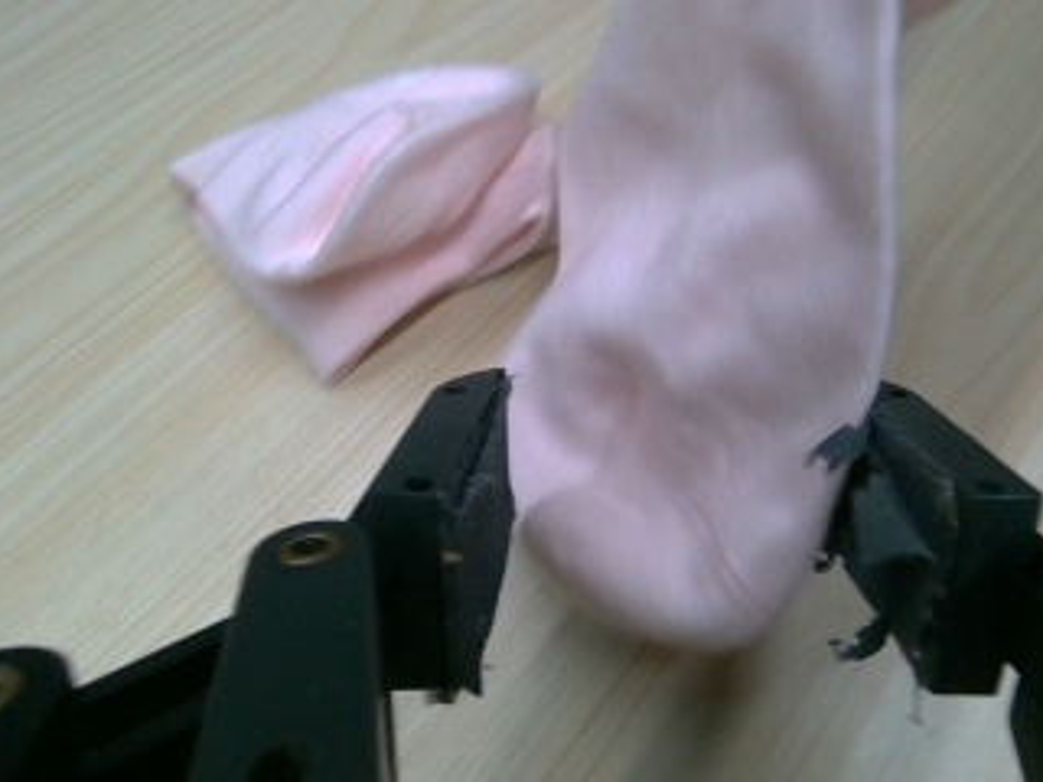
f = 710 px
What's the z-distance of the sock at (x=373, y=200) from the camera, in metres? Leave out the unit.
0.135

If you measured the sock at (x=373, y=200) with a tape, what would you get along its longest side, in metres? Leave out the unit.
0.081

